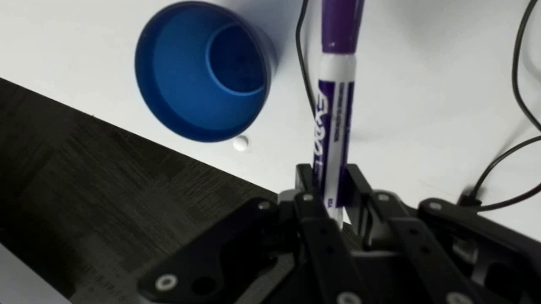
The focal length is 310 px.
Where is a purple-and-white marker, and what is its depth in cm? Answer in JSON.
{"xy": [333, 170], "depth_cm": 14.9}
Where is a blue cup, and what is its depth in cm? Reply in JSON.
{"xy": [205, 57], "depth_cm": 23.0}
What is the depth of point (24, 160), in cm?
113.4
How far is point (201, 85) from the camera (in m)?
0.211
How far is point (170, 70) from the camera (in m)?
0.185
